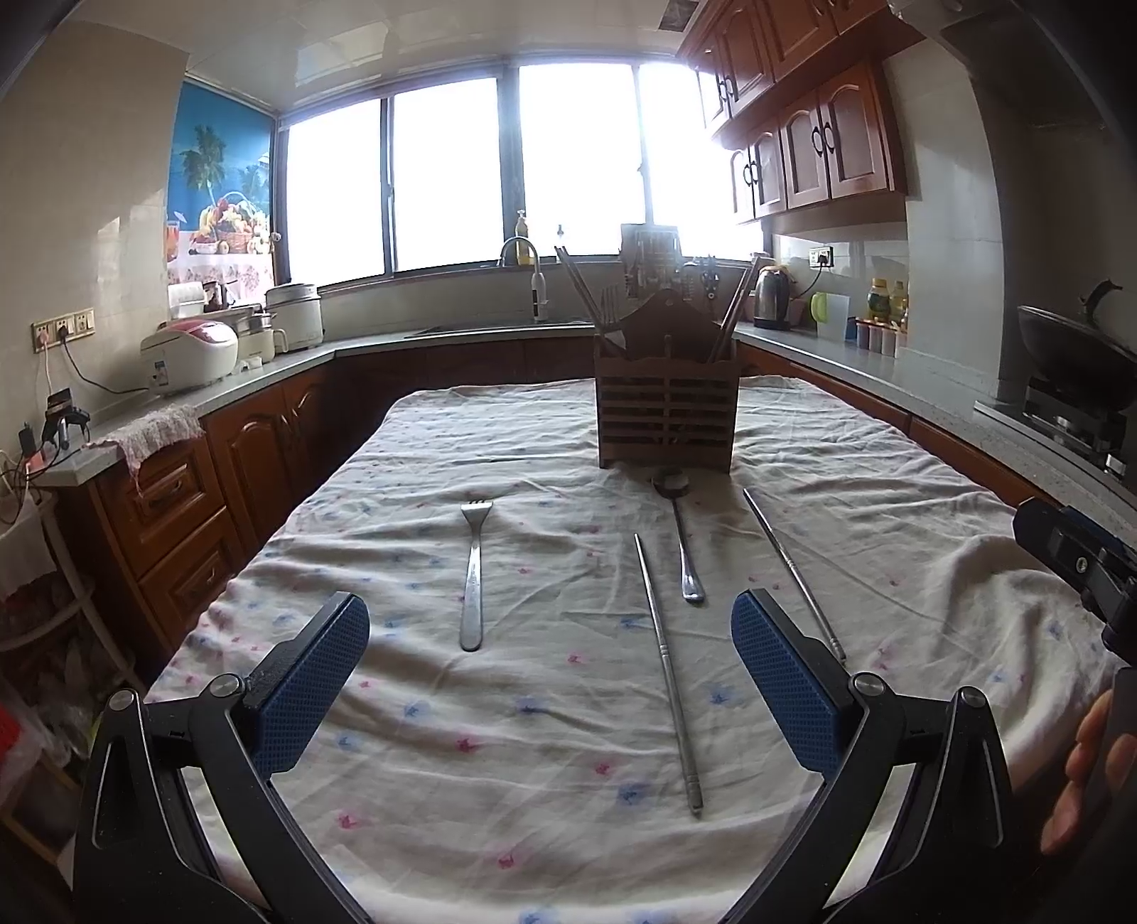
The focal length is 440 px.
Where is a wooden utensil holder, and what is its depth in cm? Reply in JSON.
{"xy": [661, 412], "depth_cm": 43.0}
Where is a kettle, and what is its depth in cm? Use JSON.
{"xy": [772, 296], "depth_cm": 137.1}
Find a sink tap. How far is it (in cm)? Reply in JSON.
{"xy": [539, 293], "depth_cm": 175.1}
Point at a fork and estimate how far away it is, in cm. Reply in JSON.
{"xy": [475, 511], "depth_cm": 36.0}
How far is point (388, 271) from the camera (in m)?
2.012
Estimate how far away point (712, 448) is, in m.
0.430
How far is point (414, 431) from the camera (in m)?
0.608
